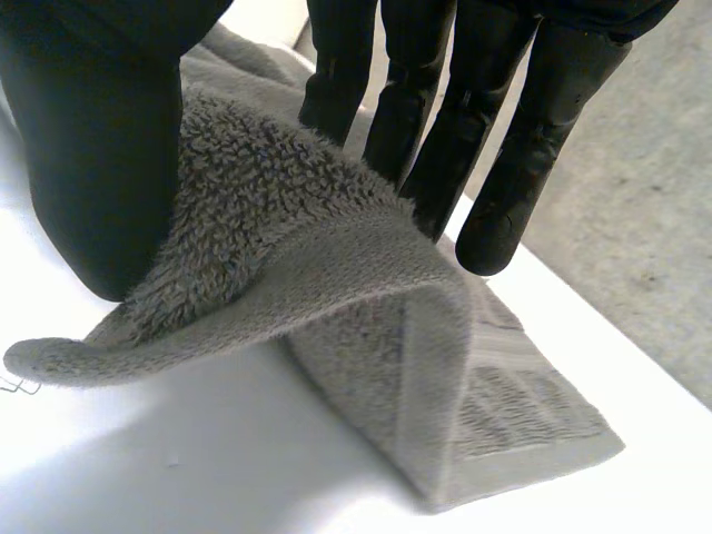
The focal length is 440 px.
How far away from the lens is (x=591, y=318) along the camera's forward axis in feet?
1.866

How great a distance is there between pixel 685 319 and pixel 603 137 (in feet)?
0.862

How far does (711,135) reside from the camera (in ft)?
1.744

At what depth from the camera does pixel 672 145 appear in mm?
555

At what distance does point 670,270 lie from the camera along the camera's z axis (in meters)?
0.562

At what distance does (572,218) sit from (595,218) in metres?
0.030

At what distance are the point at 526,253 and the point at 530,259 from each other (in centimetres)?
1.7

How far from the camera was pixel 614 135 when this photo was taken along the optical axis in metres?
0.592

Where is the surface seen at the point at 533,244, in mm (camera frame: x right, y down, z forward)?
(274, -29, 662)

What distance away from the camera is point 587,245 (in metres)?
0.618

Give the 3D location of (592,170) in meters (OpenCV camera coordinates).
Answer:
(0.337, -0.130, 0.610)

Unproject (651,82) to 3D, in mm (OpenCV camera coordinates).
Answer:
(389, -235, 564)

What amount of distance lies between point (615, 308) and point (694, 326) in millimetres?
88

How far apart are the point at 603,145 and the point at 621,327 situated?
25.3cm

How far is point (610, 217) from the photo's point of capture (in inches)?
23.62

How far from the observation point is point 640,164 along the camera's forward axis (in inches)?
22.68

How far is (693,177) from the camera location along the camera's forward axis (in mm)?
543
